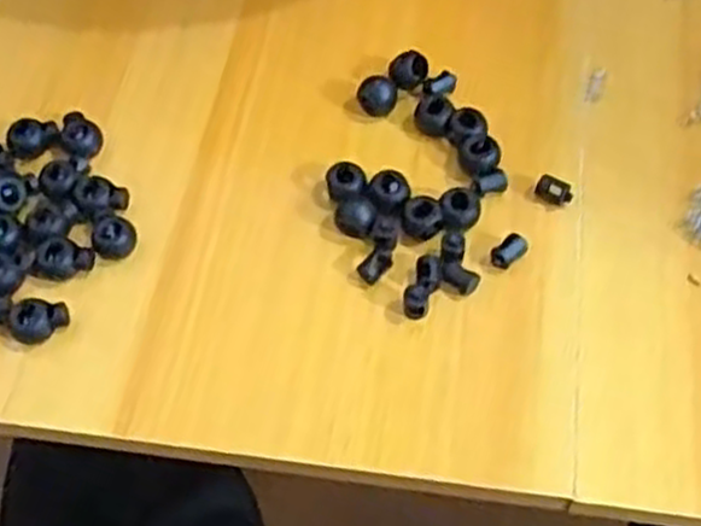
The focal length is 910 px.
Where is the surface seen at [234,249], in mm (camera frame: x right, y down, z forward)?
(-48, -6, 375)

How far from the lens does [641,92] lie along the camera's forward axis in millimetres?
405

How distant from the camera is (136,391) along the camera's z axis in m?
0.34

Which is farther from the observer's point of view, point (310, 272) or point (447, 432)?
point (310, 272)

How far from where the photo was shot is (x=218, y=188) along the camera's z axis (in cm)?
39.1

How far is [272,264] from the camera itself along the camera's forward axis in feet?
1.22

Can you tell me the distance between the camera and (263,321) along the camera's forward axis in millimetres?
357

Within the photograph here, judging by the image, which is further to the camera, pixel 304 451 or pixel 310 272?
pixel 310 272

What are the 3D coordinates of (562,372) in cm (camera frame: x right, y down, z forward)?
(7.9, 4.1, 33.8)

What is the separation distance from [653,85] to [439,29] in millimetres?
101

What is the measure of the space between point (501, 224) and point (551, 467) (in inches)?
4.01

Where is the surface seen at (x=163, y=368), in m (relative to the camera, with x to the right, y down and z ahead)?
(-0.072, 0.040, 0.348)

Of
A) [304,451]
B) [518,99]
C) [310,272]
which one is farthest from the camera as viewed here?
[518,99]

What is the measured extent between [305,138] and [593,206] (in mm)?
127

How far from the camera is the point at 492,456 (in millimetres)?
324

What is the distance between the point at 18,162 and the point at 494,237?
206 mm

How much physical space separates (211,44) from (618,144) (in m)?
0.20

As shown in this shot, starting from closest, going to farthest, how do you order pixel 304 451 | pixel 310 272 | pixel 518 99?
1. pixel 304 451
2. pixel 310 272
3. pixel 518 99

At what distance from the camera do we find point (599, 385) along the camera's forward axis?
0.33 meters

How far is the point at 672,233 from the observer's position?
0.37 meters

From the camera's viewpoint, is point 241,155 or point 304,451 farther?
point 241,155

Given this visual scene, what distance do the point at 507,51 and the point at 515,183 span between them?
77 millimetres

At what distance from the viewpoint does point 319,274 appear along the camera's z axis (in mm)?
366
